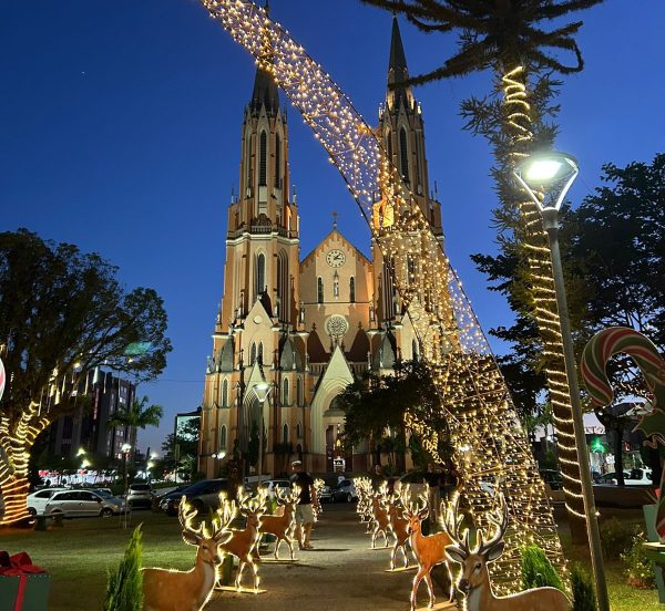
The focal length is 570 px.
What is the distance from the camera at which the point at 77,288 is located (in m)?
20.4

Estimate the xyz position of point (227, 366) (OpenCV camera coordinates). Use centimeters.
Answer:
(-985, 578, 5362)

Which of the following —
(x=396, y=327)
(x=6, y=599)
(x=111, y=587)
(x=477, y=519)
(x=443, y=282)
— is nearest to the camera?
(x=6, y=599)

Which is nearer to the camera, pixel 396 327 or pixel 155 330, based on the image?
pixel 155 330

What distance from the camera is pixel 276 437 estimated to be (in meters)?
49.8

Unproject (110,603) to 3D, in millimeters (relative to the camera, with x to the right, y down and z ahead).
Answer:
(-2019, 2713, 5180)

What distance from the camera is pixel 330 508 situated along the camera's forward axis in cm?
2925

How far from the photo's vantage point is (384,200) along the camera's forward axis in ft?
34.3

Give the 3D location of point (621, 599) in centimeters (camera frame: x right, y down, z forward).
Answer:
(399, 407, 788)

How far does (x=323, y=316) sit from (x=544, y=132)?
48.7 m

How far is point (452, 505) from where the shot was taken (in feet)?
18.0

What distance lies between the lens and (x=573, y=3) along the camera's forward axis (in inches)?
333

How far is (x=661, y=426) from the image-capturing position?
559cm

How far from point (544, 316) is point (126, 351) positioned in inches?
684

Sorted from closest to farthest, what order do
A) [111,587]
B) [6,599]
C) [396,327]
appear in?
[6,599], [111,587], [396,327]

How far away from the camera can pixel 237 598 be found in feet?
28.1

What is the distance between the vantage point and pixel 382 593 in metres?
8.73

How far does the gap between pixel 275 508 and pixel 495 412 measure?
8782 millimetres

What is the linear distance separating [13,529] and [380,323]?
40.0 meters

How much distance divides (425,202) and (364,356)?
16.3m

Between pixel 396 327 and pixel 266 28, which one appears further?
pixel 396 327

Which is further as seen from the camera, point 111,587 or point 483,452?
point 483,452

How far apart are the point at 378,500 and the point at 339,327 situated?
4418cm
